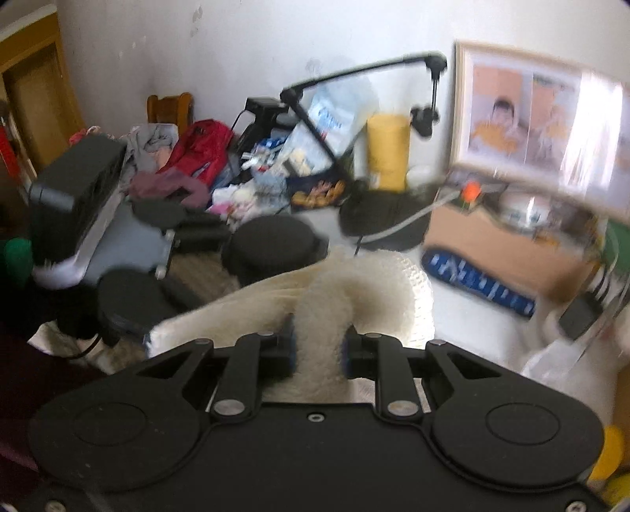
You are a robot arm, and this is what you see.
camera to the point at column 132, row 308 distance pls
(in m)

0.129 meters.

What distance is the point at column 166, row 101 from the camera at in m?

Roughly 0.967 meters from the viewpoint.

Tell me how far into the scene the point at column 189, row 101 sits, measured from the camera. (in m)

Roughly 0.881 meters from the viewpoint.

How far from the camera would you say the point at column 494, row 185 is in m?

Around 0.382 meters.

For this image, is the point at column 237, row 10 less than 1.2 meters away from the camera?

yes

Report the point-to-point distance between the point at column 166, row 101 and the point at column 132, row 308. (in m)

Approximately 1.183 meters.

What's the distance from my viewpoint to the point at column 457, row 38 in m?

0.355 meters or so.

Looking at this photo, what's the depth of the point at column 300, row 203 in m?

About 0.554 meters from the camera.

